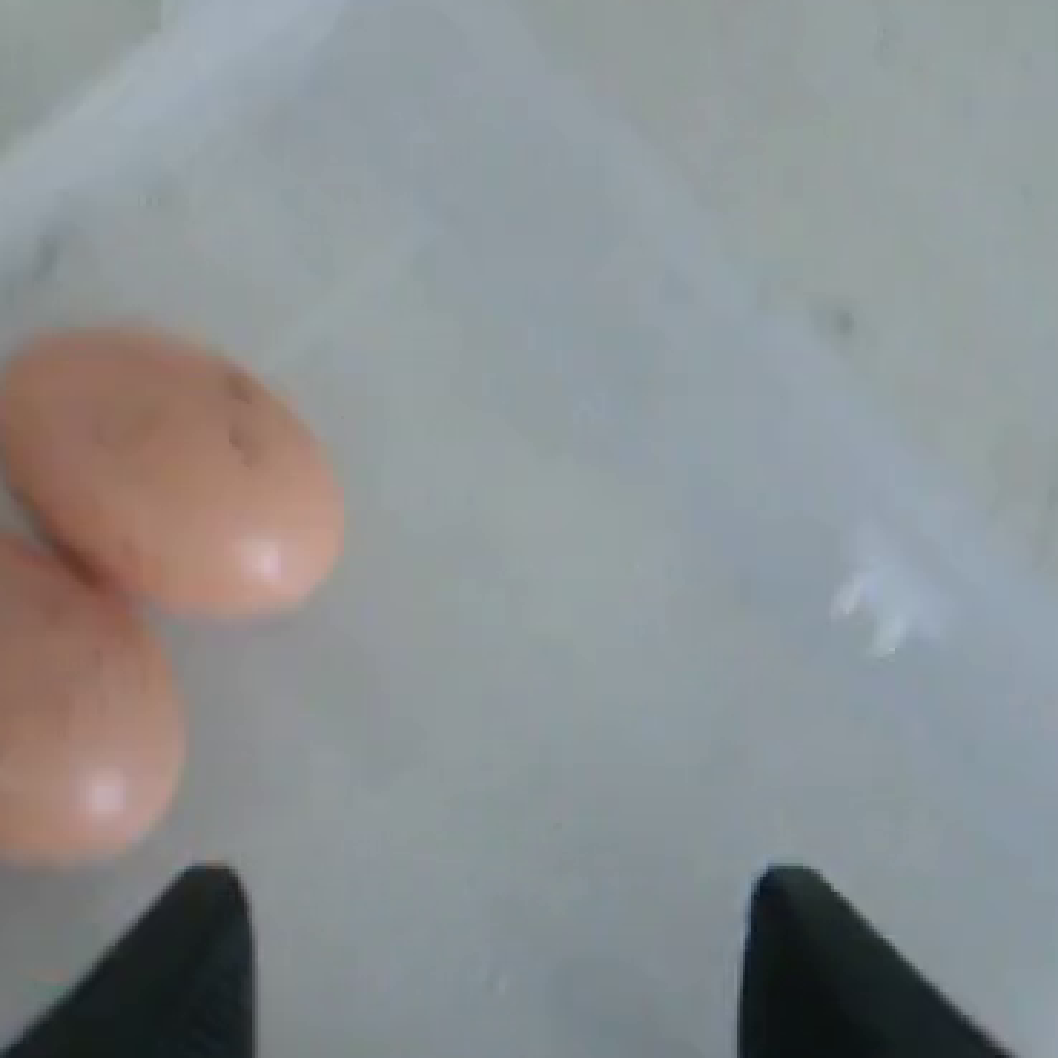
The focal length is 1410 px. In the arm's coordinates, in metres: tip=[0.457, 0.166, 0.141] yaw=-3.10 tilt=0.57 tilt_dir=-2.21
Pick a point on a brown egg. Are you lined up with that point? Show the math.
Brown egg: pixel (156, 460)
Where the gripper would land: (205, 819)
Offset right in the picture: about -0.018 m
Offset up in the picture: about 0.057 m
Picture right, in the arm's axes = (cos(yaw), sin(yaw)) = (cos(-3.10), sin(-3.10)) = (-0.999, -0.042)
Picture up, in the arm's axes = (-sin(yaw), cos(yaw)) = (0.042, -0.999)
Move = offset right * picture right + offset up * picture up = -0.018 * (-0.999, -0.042) + 0.057 * (0.042, -0.999) = (0.020, -0.056) m
Target = tip + move = (0.457, 0.166) + (0.020, -0.056) = (0.477, 0.110) m
Length of the move = sqrt(0.020^2 + (-0.056)^2) = 0.059 m
Lined up (within 0.02 m)? 0.059 >= 0.02, so no
